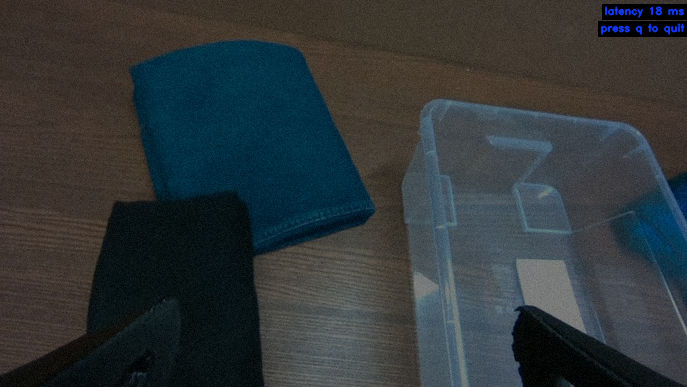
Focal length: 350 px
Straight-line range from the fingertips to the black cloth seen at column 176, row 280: 26.9 centimetres.
